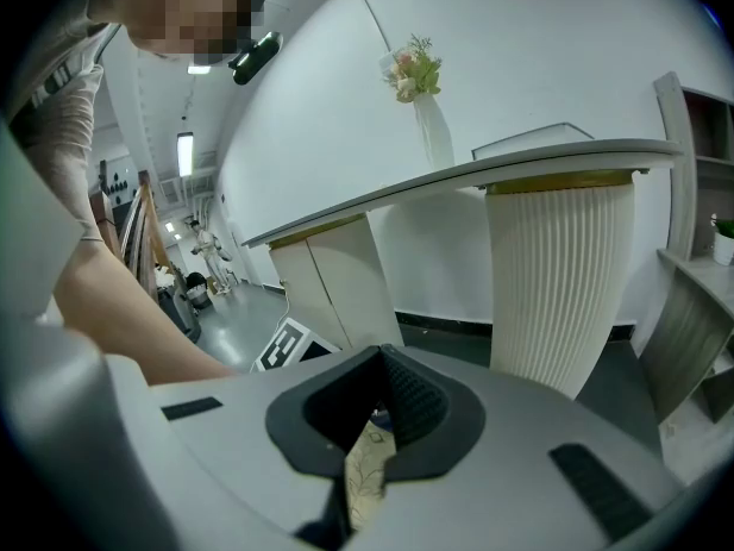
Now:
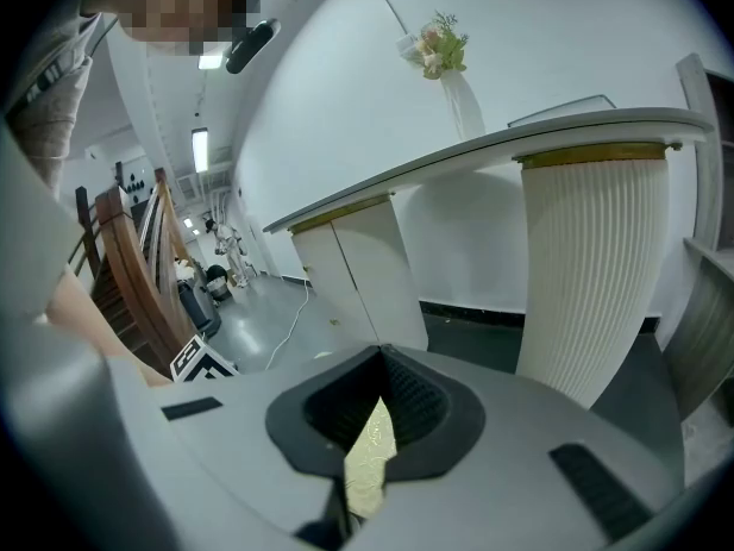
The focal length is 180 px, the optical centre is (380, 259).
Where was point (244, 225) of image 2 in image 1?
[226, 231]
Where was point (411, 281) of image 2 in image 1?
[386, 293]
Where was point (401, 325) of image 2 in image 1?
[376, 337]
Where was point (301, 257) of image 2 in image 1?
[278, 271]
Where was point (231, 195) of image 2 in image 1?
[214, 201]
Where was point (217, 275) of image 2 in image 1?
[197, 282]
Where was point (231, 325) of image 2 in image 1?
[211, 334]
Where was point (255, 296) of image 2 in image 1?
[236, 305]
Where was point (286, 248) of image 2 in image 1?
[264, 260]
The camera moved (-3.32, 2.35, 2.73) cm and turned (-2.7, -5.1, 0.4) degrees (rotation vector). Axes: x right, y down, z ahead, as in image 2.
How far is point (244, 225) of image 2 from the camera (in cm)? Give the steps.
In image 1: (226, 231)
Lens distortion: too large to triangulate
Depth by eye ≈ 322.3 cm
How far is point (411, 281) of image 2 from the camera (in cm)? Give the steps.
In image 1: (386, 293)
Lens distortion: small
Without the rotation = (386, 293) rotated by (2.7, 5.1, -0.4) degrees = (402, 284)
Disparity in x = 402 − 411 = -9 px, too small to triangulate
Depth by eye ≈ 69.5 cm
